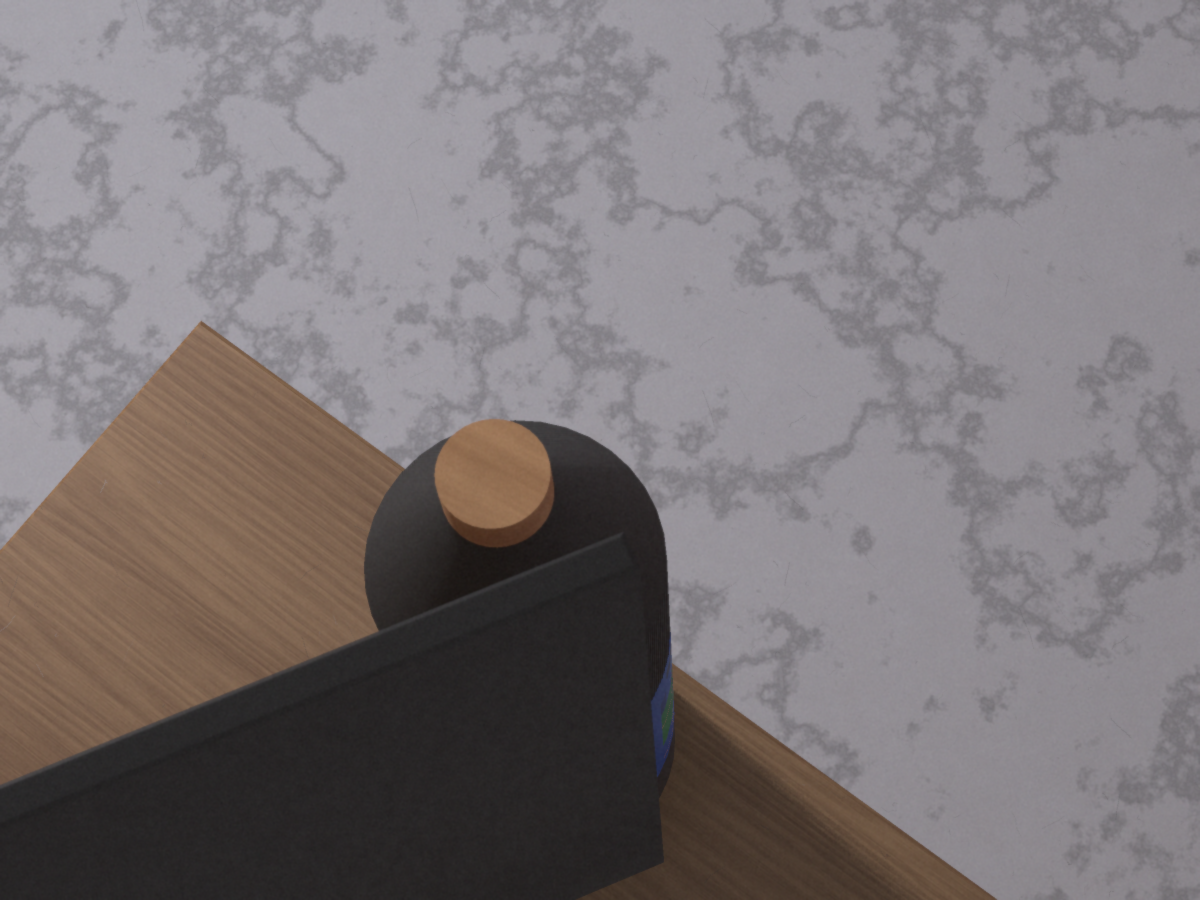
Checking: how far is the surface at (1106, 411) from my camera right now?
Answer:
6.1 feet.
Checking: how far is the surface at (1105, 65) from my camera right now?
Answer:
6.5 feet.
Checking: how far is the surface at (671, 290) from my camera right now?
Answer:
6.3 feet.
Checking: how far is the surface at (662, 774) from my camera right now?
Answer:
2.8 feet.
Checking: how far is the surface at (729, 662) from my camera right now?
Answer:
5.9 feet.
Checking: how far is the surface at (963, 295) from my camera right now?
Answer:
6.3 feet.
